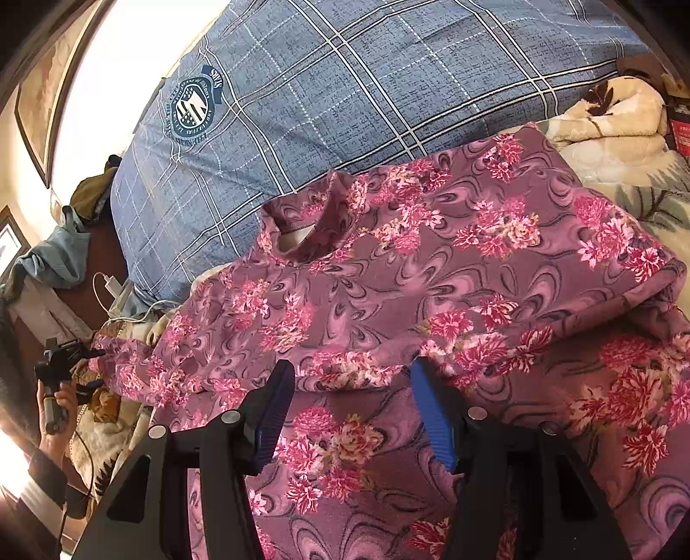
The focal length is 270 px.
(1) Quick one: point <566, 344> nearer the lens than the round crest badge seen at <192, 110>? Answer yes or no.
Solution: yes
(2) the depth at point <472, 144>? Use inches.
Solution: It's roughly 7.0 in from the lens.
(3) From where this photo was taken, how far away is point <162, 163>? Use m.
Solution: 0.325 m.
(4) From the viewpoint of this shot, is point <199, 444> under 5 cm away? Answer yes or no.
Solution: no
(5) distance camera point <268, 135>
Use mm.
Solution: 258 mm.
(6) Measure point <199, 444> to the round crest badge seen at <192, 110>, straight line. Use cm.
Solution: It comes to 41.6 cm.
